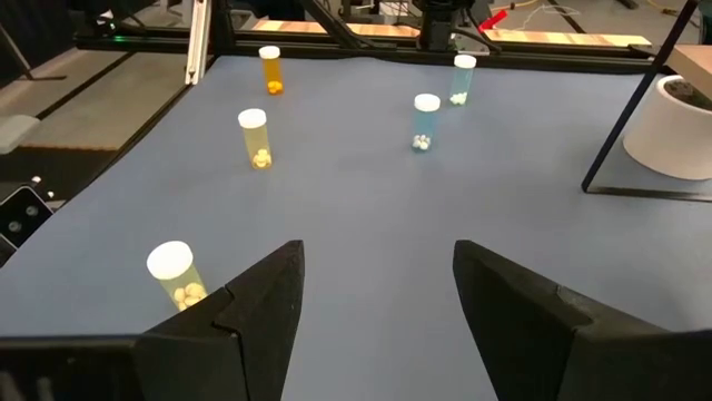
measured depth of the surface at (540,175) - 15.2 inches
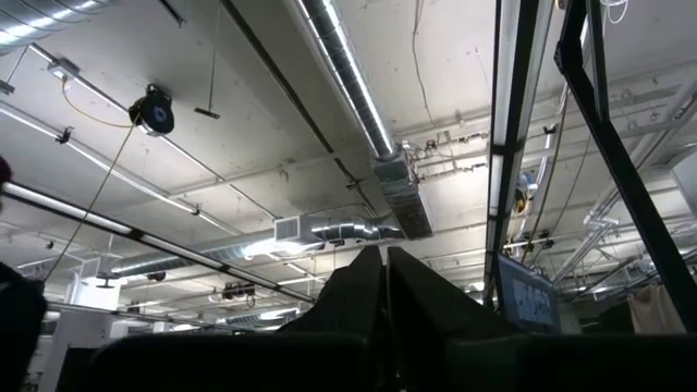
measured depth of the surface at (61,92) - 77.0 inches
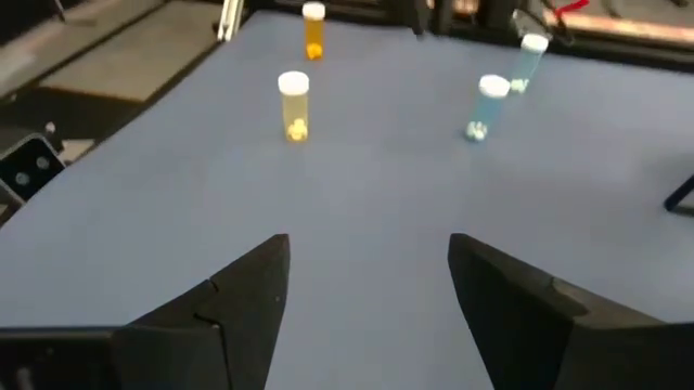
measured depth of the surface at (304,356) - 8.2 inches
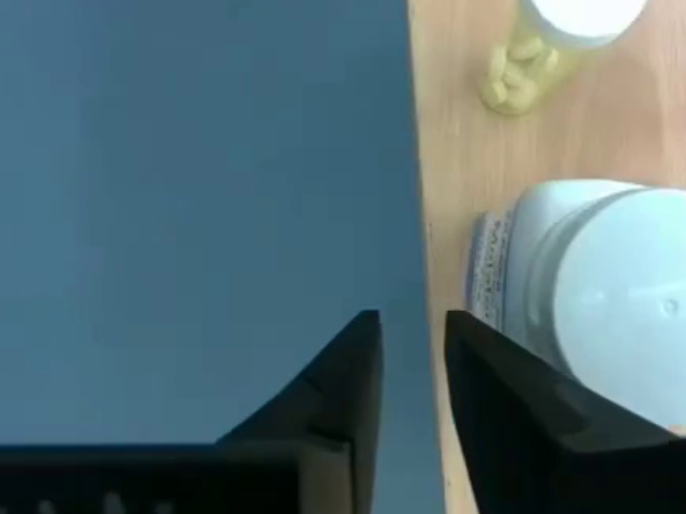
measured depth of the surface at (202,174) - 12.5 inches
